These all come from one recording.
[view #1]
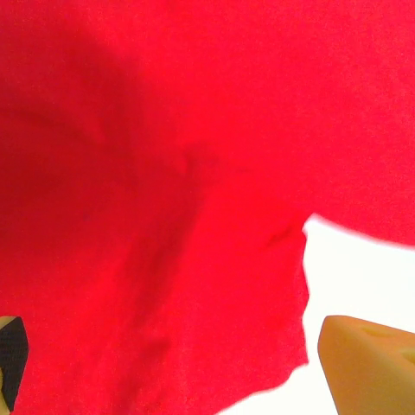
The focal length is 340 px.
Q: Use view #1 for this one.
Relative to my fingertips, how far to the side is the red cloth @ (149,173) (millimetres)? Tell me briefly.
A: 10 millimeters left or so.
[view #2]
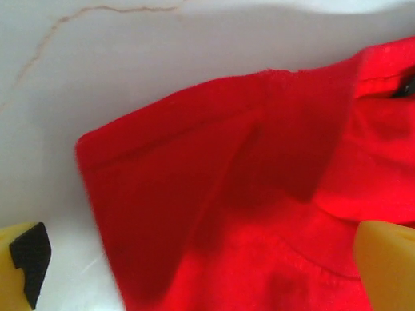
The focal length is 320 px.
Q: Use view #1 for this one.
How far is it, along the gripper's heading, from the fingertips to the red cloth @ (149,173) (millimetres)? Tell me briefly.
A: 80 millimeters forward.
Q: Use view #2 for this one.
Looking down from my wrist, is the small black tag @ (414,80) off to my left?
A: No
